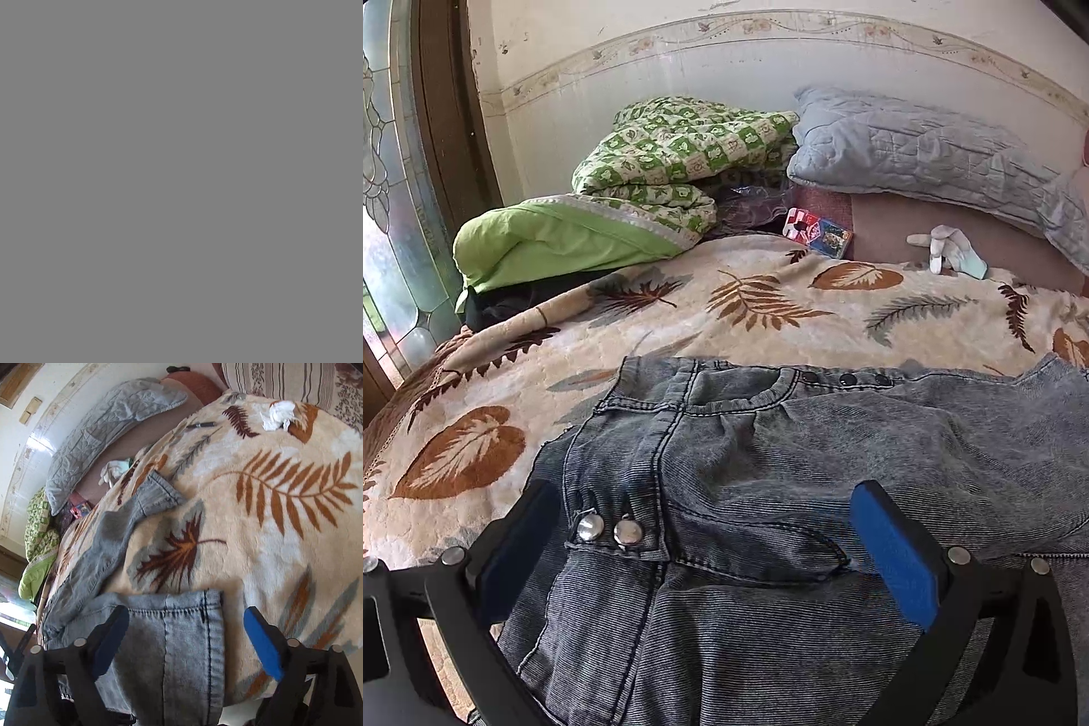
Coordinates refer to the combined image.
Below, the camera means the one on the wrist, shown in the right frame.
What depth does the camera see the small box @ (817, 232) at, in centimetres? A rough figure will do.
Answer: 56cm
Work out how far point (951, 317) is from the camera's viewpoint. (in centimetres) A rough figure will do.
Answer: 37cm
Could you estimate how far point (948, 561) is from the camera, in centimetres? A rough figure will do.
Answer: 6cm
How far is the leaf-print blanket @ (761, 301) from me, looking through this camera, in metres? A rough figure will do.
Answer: 0.42m
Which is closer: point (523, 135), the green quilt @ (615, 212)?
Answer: the green quilt @ (615, 212)
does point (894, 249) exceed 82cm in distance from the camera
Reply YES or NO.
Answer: NO
